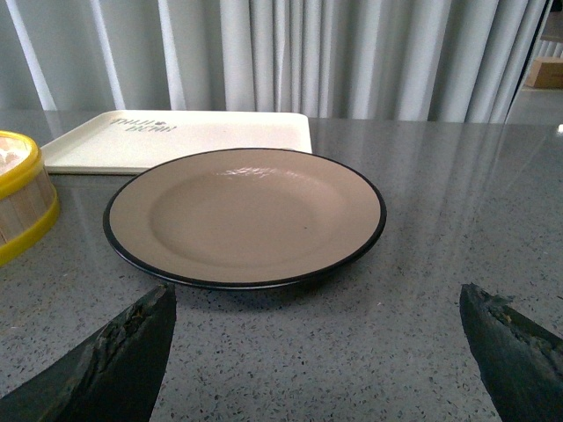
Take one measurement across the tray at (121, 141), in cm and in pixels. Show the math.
Physical size ≈ 38.7 cm
Opposite edges: (49, 142), (310, 142)
Apparent size = 310 − 49 = 261 px
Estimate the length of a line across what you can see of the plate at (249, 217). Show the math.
Physical size ≈ 21.1 cm
Opposite edges: (104, 218), (385, 218)
Apparent size = 385 − 104 = 281 px
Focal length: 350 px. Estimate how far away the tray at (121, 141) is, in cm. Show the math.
Depth = focal length × physical size ÷ apparent size = 350 × 38.7 ÷ 261 = 51.9 cm
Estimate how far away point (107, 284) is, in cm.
27.0
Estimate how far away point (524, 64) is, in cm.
61.1
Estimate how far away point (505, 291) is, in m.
0.267
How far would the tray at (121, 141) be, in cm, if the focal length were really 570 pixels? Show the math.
Depth = focal length × physical size ÷ apparent size = 570 × 38.7 ÷ 261 = 84.5 cm
